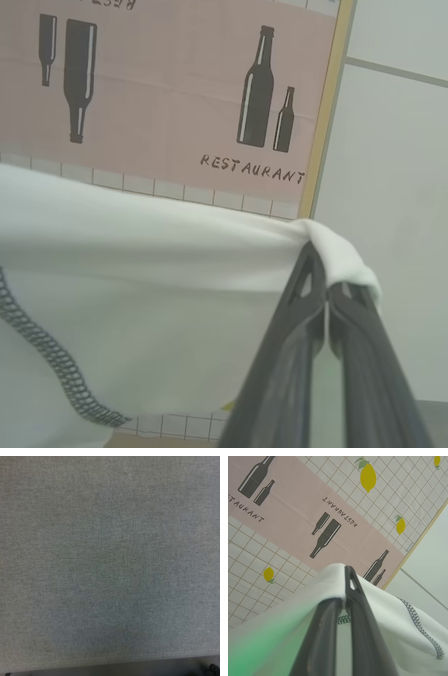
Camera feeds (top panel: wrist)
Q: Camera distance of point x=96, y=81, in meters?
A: About 0.614 meters.
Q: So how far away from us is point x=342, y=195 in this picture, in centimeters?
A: The depth is 74.0 centimeters.
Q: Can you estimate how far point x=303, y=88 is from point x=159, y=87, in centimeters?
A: Just about 22.5 centimeters.
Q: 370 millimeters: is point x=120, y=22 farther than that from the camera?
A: Yep
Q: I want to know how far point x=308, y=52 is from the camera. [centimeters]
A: I'd say 54.9 centimeters.
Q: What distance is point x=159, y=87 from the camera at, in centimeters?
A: Somewhere near 60.1 centimeters.
